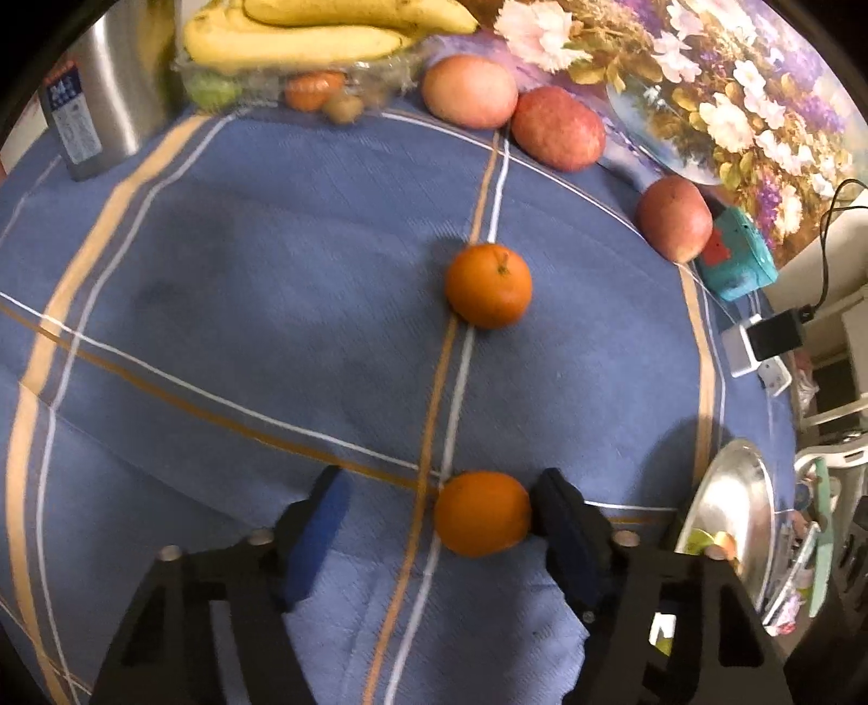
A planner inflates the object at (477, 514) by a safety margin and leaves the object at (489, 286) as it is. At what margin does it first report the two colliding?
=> 6 centimeters
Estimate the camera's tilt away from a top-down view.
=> 25 degrees
